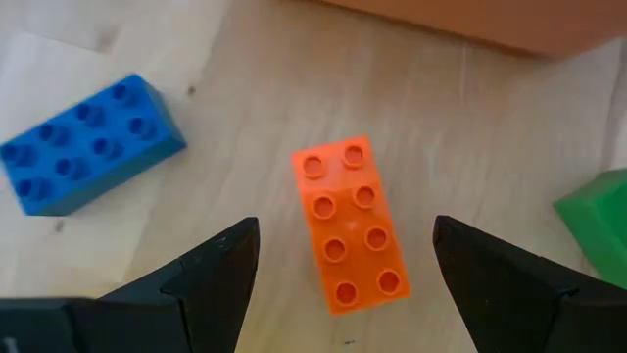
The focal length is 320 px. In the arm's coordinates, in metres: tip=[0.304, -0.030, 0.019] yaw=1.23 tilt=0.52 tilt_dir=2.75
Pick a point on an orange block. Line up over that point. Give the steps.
Orange block: pixel (350, 225)
Spot straight below the gripper: (343, 235)
Offset right in the image ≈ 0.003 m
Offset up in the image ≈ 0.004 m
Image right, in the arm's axes = (cos(yaw), sin(yaw)) = (cos(1.23), sin(1.23)) = (0.334, 0.942)
Image up, in the arm's axes = (-sin(yaw), cos(yaw)) = (-0.942, 0.334)
Move = offset right × image right + offset up × image up = 0.003 × (0.334, 0.942) + 0.004 × (-0.942, 0.334) = (-0.003, 0.004) m
New position = tip + move = (0.304, -0.030) + (-0.003, 0.004) = (0.301, -0.026) m
Length of the move = √((-0.003)² + 0.004²) = 0.005 m
Already lined up (within 0.02 m)? 0.005 < 0.02, so yes
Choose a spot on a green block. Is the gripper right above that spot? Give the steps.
Green block: pixel (596, 212)
Spot straight below the gripper: (343, 235)
Offset right in the image ≈ 0.099 m
Offset up in the image ≈ 0.009 m
Image right, in the arm's axes = (cos(yaw), sin(yaw)) = (cos(1.23), sin(1.23)) = (0.334, 0.942)
Image up, in the arm's axes = (-sin(yaw), cos(yaw)) = (-0.942, 0.334)
Move = offset right × image right + offset up × image up = 0.099 × (0.334, 0.942) + 0.009 × (-0.942, 0.334) = (0.025, 0.096) m
New position = tip + move = (0.304, -0.030) + (0.025, 0.096) = (0.329, 0.066) m
Length of the move = √(0.025² + 0.096²) = 0.099 m
Lined up (within 0.02 m)? 0.099 ≥ 0.02, so no
